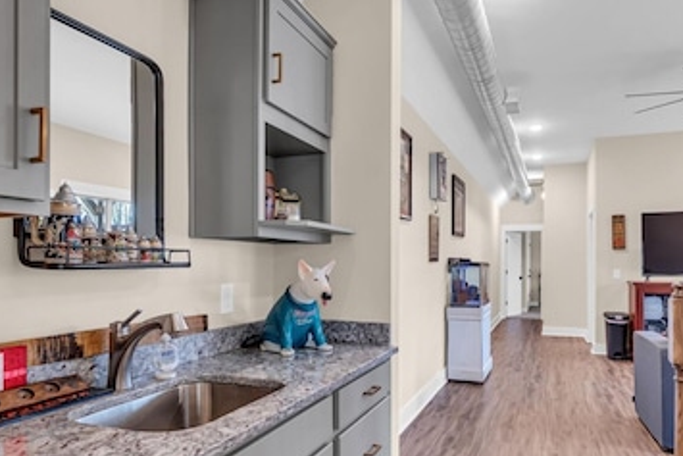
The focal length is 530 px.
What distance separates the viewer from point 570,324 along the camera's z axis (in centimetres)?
881

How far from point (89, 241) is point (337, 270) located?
113cm

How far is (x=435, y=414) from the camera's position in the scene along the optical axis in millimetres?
4305

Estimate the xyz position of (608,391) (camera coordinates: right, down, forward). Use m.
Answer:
(2.63, 1.62, 4.96)

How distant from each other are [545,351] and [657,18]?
15.8ft

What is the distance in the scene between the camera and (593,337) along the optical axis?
23.8ft

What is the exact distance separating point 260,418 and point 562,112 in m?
5.92

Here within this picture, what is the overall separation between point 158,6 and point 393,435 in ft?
6.45

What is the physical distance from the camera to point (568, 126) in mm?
6731

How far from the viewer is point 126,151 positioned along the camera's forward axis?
1.79 meters

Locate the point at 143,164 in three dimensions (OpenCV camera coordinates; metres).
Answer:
(-0.67, -0.20, 1.85)

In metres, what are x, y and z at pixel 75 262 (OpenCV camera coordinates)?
(-0.73, 0.10, 1.49)

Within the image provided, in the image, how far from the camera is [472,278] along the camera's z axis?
6.36 metres

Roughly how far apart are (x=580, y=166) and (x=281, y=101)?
27.0 ft

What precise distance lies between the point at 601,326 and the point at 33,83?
7.53 meters

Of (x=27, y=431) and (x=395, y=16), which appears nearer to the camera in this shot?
(x=27, y=431)

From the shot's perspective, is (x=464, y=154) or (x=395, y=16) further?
(x=464, y=154)

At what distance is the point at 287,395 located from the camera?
56.7 inches

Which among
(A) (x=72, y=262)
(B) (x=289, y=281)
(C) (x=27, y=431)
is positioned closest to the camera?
(C) (x=27, y=431)

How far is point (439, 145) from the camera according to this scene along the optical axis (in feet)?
18.0

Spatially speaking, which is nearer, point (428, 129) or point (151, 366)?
point (151, 366)

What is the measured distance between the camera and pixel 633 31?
412 cm

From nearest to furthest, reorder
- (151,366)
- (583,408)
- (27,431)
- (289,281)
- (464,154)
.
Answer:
1. (27,431)
2. (151,366)
3. (289,281)
4. (583,408)
5. (464,154)
